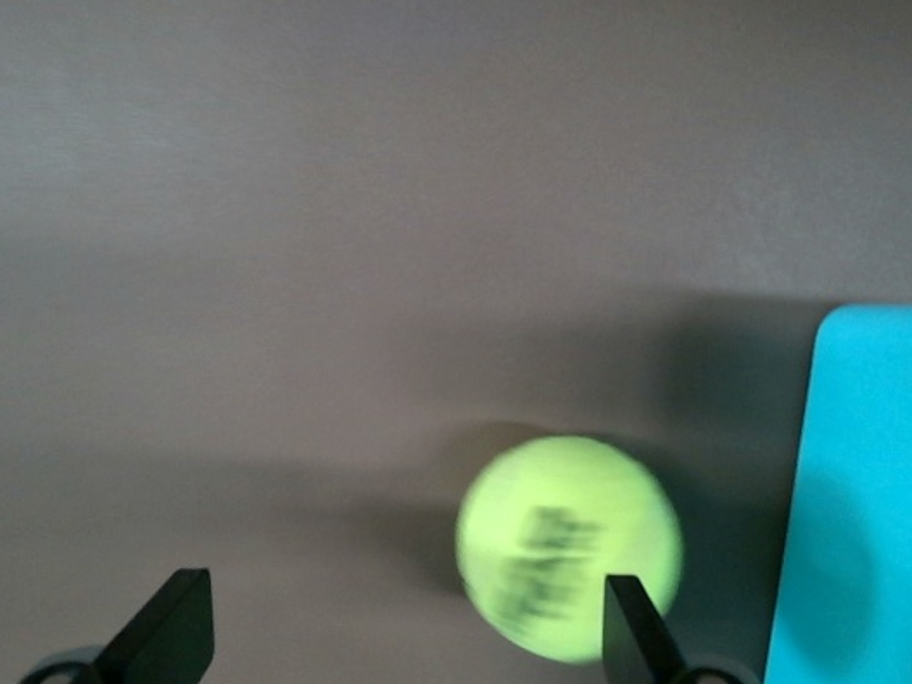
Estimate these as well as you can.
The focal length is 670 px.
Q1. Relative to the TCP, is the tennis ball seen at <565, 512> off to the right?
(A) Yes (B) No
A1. (A) Yes

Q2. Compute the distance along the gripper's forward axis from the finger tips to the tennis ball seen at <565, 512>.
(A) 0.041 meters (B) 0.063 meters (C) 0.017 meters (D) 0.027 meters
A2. (A) 0.041 meters

